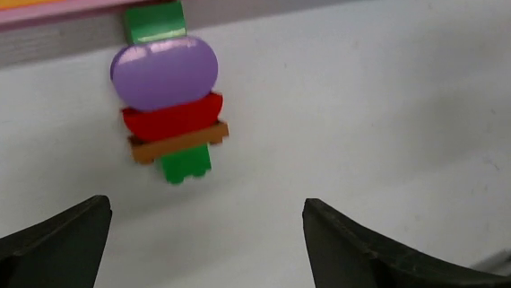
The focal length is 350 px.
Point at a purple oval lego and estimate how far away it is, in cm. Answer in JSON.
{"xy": [167, 73], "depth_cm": 20.8}
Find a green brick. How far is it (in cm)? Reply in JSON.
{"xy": [153, 22], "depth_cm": 19.8}
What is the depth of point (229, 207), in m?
0.288
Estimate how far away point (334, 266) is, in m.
0.108
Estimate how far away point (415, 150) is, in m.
0.339
